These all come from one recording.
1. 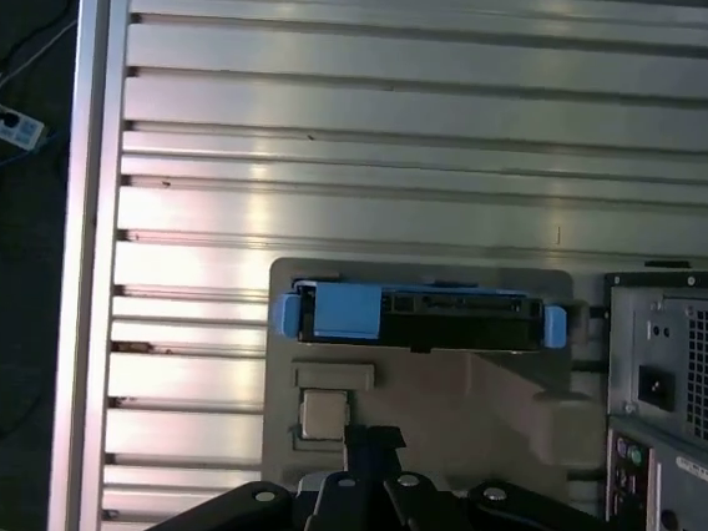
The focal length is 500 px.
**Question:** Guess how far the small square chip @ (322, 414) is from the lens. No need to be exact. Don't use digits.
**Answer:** thirty-four centimetres

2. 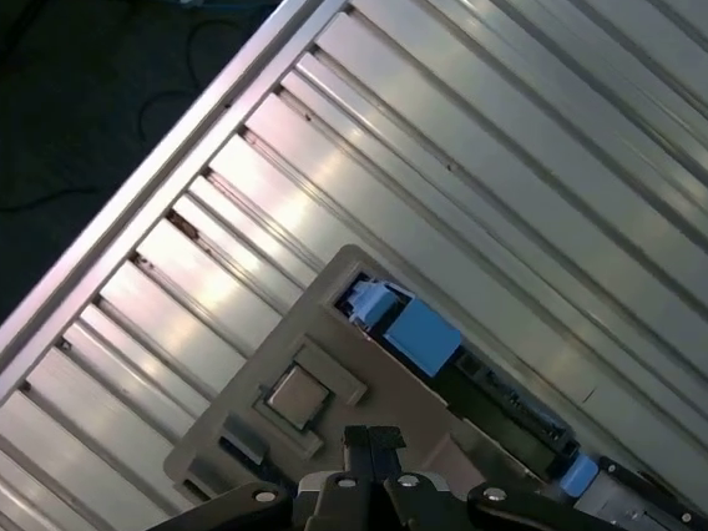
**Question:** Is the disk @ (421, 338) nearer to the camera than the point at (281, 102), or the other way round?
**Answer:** the disk @ (421, 338)

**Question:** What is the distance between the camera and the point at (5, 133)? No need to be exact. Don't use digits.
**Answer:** one hundred sixteen centimetres

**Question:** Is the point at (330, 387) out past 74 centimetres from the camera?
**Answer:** no

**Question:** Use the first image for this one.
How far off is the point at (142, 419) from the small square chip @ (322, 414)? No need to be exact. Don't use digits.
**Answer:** thirteen centimetres

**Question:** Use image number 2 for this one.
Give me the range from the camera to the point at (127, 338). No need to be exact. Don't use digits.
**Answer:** thirty-five centimetres

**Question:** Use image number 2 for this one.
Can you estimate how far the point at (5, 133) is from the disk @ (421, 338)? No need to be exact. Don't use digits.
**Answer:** one hundred thirty-five centimetres

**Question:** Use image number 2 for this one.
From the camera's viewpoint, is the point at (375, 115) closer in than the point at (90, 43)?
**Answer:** yes

